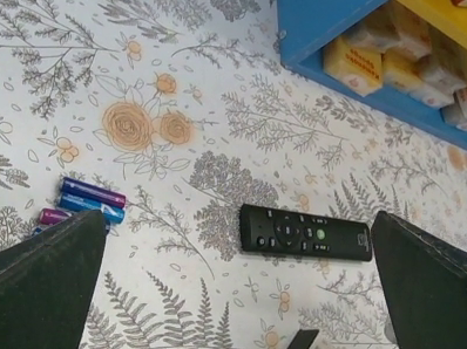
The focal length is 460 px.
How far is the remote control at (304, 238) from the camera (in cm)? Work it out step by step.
Real span: about 3.6 cm
Edge pixels: (303, 256), (307, 215)
Span in pixels = sqrt((307 - 303)^2 + (256 - 215)^2) = 41 px
Distance = focal length * real span / span in pixels = 460 * 3.6 / 41 = 40.4 cm
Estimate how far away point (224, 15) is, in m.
0.448
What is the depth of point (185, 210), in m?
0.349
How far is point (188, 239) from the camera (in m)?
0.342
